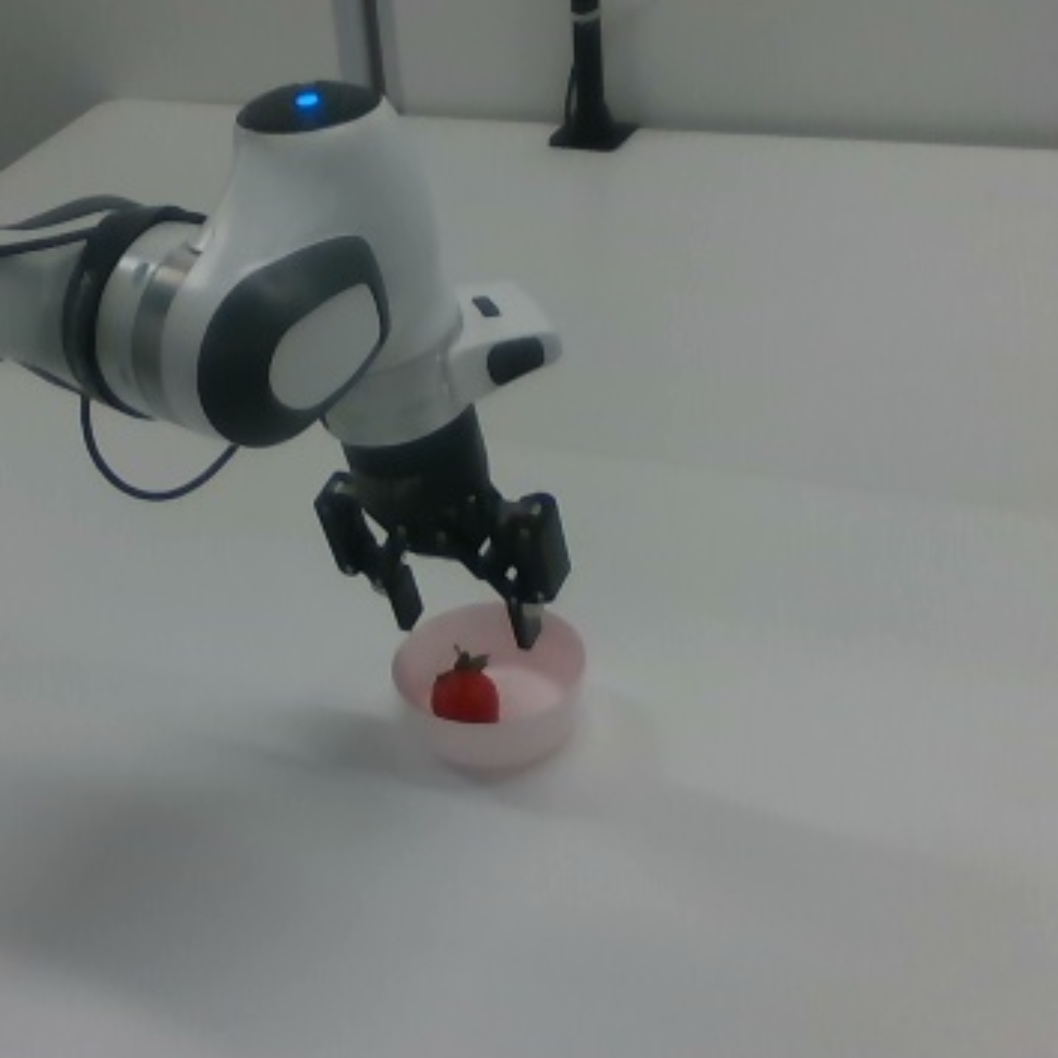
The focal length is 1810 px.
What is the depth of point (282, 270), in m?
0.818
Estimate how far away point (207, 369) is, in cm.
80.9
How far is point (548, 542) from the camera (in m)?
0.985
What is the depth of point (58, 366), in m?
0.885
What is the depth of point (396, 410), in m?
0.915
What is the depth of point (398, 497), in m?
0.960
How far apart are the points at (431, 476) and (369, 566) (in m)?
0.124
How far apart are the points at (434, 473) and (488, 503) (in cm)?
5.1
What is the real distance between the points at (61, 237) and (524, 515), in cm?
28.6
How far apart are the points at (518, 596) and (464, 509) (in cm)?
6.3
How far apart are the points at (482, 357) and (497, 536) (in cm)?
13.5
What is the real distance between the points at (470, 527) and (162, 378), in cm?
23.3
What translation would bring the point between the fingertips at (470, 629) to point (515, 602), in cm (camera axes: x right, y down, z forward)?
2.1, -1.9, -5.5
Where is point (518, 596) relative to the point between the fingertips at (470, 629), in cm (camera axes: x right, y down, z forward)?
2.2, -2.2, -5.9
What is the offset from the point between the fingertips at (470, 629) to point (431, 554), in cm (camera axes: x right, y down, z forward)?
-2.6, -4.5, -4.7
